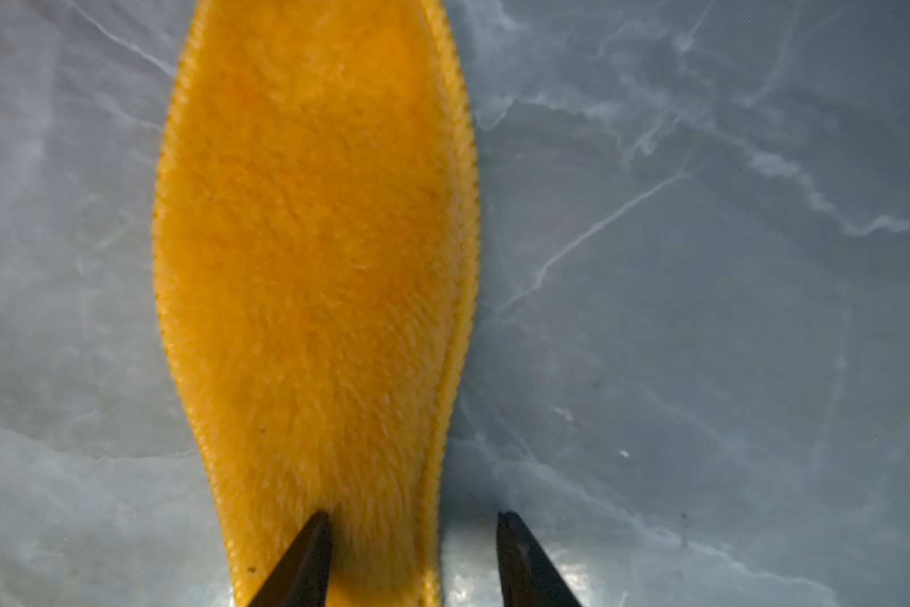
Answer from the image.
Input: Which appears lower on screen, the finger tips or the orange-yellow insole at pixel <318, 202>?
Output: In the 2D image, the finger tips appear lower than the orange-yellow insole at pixel <318, 202>.
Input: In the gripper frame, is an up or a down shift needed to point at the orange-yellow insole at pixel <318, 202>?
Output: You'd move up.
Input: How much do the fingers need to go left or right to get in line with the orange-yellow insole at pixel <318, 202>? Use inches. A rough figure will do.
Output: It's 1 inch left.
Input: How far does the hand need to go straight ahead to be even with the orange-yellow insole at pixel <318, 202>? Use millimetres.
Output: That'd be 32 millimetres.
